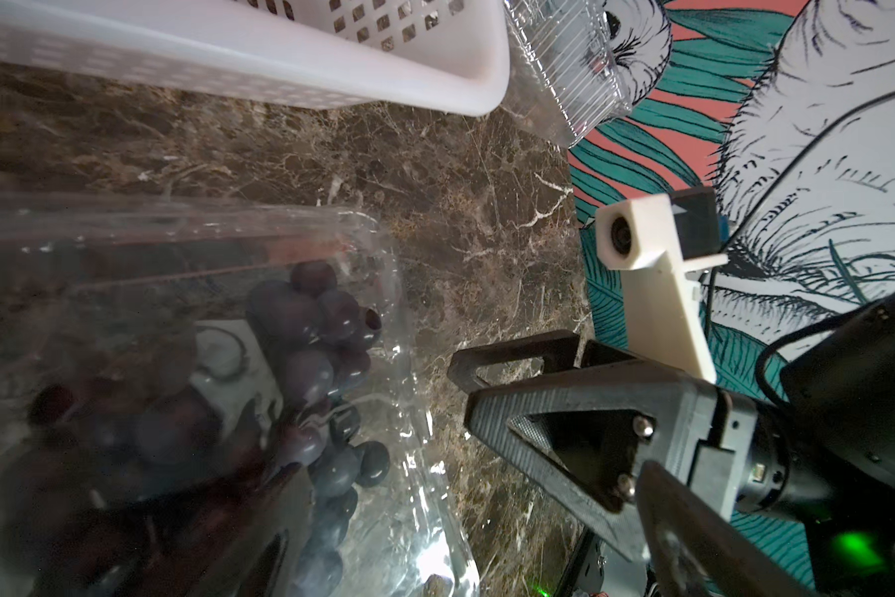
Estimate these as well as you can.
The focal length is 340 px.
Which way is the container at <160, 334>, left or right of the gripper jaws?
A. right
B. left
B
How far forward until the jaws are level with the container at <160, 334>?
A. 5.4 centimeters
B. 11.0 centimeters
A
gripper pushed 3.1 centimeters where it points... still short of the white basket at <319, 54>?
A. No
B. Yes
B
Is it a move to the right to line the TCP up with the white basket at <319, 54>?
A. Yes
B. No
B
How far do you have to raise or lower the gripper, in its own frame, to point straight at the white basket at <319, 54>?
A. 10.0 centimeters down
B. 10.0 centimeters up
B
